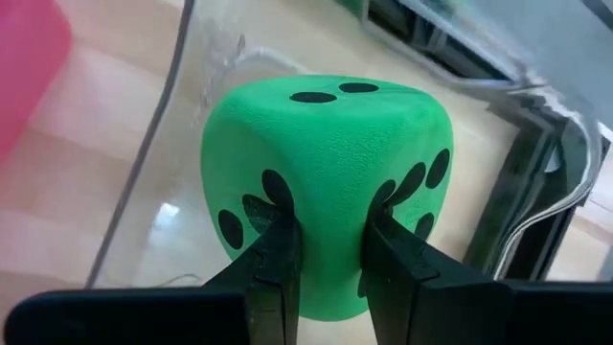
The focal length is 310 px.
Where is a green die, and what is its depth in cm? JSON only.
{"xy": [327, 145], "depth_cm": 8.4}
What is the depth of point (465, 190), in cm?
25.5
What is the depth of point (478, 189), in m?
0.260
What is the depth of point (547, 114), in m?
0.258
